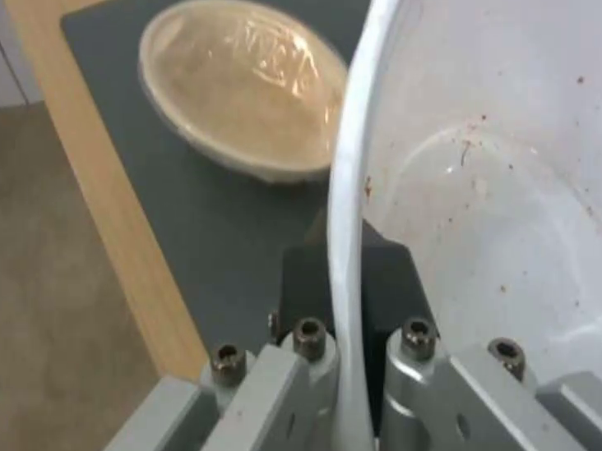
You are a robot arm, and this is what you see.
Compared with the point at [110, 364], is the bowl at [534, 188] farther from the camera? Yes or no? no
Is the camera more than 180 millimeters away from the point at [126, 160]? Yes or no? yes
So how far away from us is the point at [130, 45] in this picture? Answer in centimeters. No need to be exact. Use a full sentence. The depth of the point at [130, 45] is 46 centimeters.
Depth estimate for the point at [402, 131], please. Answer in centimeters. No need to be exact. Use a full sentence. The camera is separated from the point at [402, 131] by 17 centimeters.
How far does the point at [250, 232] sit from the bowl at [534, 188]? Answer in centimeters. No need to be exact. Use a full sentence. The straight-line distance between the bowl at [534, 188] and the point at [250, 232] is 25 centimeters.
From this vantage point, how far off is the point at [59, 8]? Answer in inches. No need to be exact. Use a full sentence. The estimated depth of the point at [59, 8] from the camera is 19 inches.
